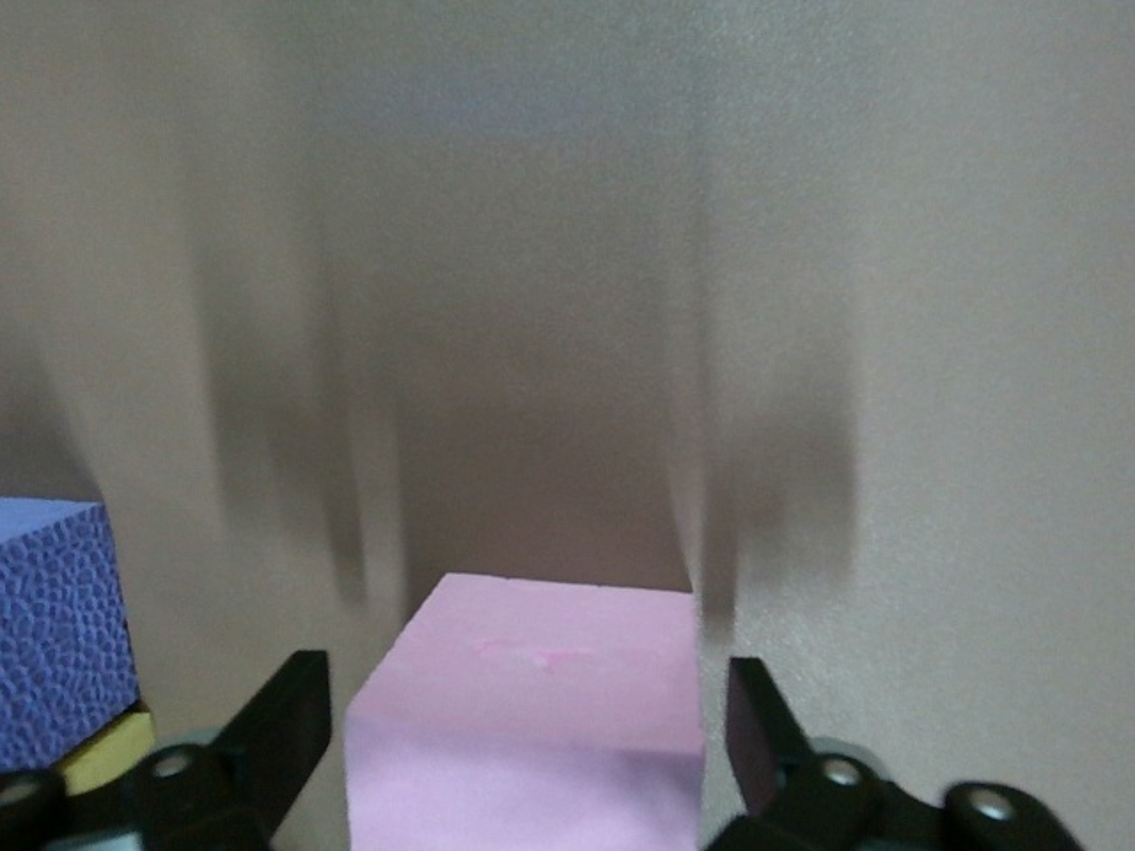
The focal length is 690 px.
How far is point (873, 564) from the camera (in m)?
0.16
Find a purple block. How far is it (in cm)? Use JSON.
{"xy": [68, 681], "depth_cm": 17.1}
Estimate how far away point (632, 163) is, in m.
0.15
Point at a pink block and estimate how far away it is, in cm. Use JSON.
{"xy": [525, 718], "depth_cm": 10.8}
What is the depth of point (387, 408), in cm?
16.6
